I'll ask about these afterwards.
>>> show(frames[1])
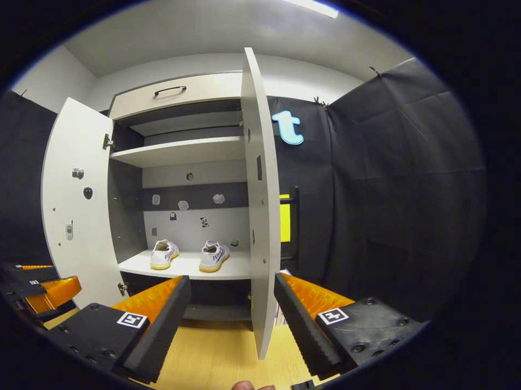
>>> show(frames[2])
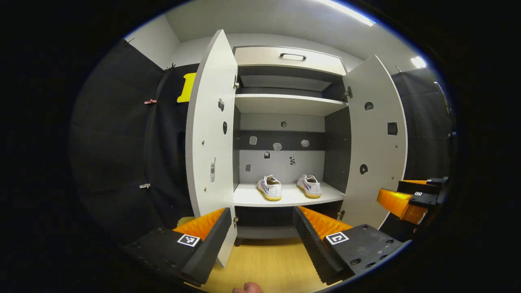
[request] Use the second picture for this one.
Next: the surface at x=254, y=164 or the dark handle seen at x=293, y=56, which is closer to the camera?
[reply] the dark handle seen at x=293, y=56
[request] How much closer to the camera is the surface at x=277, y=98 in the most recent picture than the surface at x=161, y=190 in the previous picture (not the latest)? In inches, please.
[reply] 8.8 in
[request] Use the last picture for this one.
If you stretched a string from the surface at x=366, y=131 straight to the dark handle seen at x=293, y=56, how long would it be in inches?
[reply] 18.0 in
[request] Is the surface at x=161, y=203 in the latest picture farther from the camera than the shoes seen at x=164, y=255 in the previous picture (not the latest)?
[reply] yep
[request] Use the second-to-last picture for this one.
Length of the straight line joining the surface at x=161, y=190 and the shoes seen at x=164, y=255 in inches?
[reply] 14.5 in
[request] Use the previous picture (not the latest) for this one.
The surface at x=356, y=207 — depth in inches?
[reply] 39.1 in
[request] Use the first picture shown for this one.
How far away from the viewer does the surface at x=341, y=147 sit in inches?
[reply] 43.4 in
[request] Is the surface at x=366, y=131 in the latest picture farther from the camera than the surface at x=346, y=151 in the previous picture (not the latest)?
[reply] nope
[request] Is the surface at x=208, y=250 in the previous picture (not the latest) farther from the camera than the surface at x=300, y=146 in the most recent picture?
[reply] nope
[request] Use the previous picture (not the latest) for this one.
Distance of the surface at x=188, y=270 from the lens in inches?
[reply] 18.8 in
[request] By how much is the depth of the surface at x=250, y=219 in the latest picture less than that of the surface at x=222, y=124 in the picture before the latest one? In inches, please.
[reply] 4.0 in
